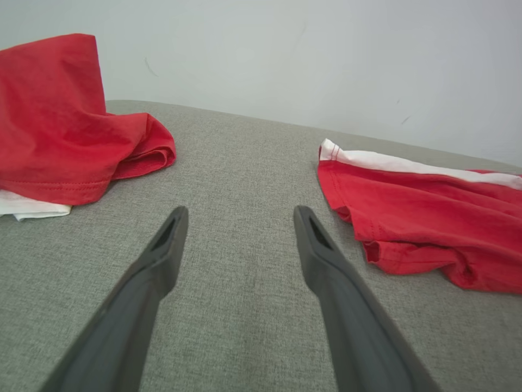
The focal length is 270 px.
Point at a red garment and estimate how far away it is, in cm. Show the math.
Location: (50, 147)
Endpoints: (61, 203), (65, 35)
Span in pixels = sqrt((65 - 61)**2 + (203 - 35)**2) = 168 px
Actual span ~ 12.7 cm
Distance from the camera = focal length * actual span / span in pixels = 270 * 12.7 / 168 = 20.4 cm
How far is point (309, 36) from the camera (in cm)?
47.2
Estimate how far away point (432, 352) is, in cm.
14.0
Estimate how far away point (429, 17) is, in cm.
42.8
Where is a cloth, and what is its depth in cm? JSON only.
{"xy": [1, 202], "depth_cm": 18.7}
